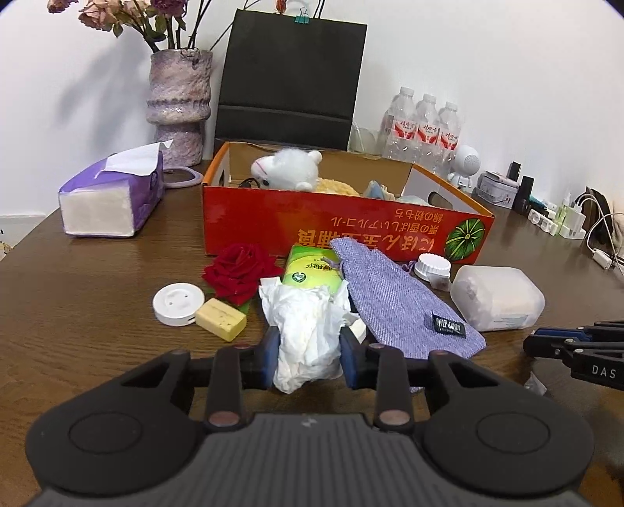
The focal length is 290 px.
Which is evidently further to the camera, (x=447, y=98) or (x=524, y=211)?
(x=524, y=211)

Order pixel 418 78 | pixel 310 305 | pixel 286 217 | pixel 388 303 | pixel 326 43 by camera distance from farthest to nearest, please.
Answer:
pixel 418 78 → pixel 326 43 → pixel 286 217 → pixel 388 303 → pixel 310 305

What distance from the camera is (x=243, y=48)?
1.369 ft

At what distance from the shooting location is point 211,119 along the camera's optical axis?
21.92 inches

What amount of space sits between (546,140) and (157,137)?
112.3cm

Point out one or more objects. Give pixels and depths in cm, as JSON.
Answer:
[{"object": "red cardboard box", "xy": [272, 218], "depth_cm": 25.9}, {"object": "purple tissue box", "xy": [112, 195], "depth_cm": 24.9}, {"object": "white plush toy", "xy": [288, 170], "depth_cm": 24.9}, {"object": "black paper bag", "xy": [288, 78], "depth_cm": 46.2}, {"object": "crumpled white tissue", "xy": [307, 323], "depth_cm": 14.6}]

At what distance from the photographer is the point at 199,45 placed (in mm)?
471

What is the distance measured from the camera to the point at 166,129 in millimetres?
473

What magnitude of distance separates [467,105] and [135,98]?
0.833 m

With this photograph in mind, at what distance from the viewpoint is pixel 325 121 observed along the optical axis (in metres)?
0.506

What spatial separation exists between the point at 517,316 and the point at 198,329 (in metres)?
0.274

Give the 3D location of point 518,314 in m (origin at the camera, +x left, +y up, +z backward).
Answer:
(-0.194, -0.049, -0.218)

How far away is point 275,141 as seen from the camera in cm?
52.0

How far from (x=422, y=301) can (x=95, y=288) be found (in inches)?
11.40

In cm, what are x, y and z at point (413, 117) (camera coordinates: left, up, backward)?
(-23.6, 33.2, -58.2)

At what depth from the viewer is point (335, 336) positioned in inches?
5.48

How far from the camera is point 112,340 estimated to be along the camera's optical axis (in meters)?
0.168

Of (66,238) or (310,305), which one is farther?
(66,238)
